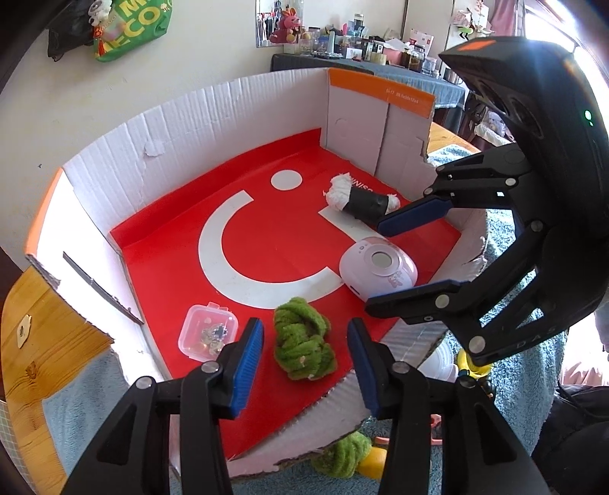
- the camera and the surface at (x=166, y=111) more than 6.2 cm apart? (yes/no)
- Yes.
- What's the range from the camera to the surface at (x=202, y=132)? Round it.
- 17 cm.
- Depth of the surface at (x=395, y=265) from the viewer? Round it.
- 14 cm.
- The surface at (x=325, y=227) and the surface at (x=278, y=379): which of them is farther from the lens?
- The surface at (x=325, y=227).
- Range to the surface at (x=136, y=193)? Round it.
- 15 cm.
